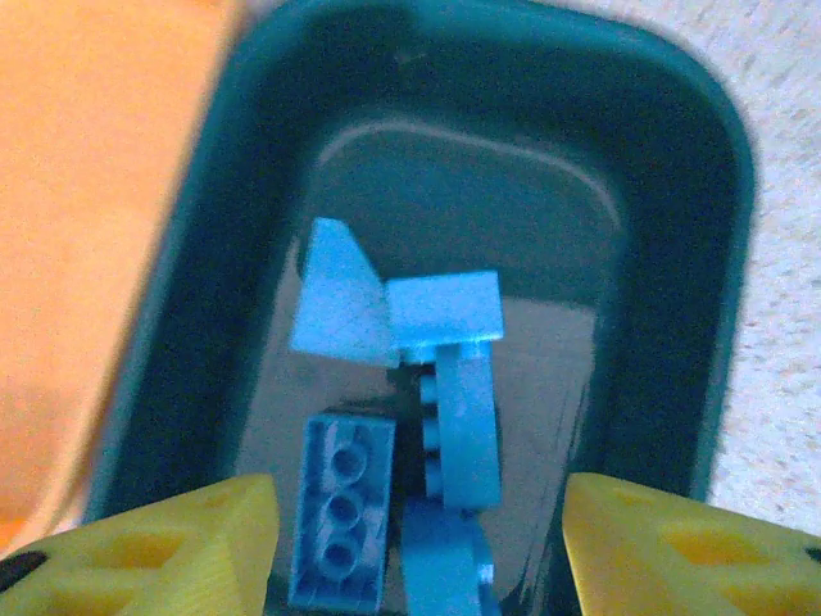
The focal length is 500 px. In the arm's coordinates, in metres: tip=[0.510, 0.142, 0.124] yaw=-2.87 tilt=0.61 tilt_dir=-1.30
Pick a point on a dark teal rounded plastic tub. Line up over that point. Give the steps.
Dark teal rounded plastic tub: pixel (554, 148)
Spot straight below the gripper: (418, 446)
Error right in the image ≈ 0.056 m
Error up in the image ≈ 0.117 m
Image right, in the arm's axes = (cos(yaw), sin(yaw)) = (cos(-2.87), sin(-2.87)) = (-0.963, -0.268)
Image up, in the arm's axes = (-sin(yaw), cos(yaw)) = (0.268, -0.963)
Move = error right × image right + error up × image up = 0.056 × (-0.963, -0.268) + 0.117 × (0.268, -0.963) = (-0.023, -0.128) m
New position = tip + move = (0.510, 0.142) + (-0.023, -0.128) = (0.487, 0.014) m
Length of the move = √((-0.023)² + (-0.128)²) = 0.130 m
Lined up to begin with (within 0.02 m)? 0.130 ≥ 0.02, so no
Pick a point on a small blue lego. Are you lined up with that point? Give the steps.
Small blue lego: pixel (466, 478)
Spot straight below the gripper: (418, 446)
Error right in the image ≈ 0.015 m
Error up in the image ≈ -0.008 m
Image right, in the arm's axes = (cos(yaw), sin(yaw)) = (cos(-2.87), sin(-2.87)) = (-0.963, -0.268)
Image up, in the arm's axes = (-sin(yaw), cos(yaw)) = (0.268, -0.963)
Move = error right × image right + error up × image up = 0.015 × (-0.963, -0.268) + (-0.008) × (0.268, -0.963) = (-0.017, 0.004) m
New position = tip + move = (0.510, 0.142) + (-0.017, 0.004) = (0.493, 0.146) m
Length of the move = √((-0.017)² + 0.004²) = 0.017 m
Lined up (within 0.02 m)? 0.017 < 0.02, so yes
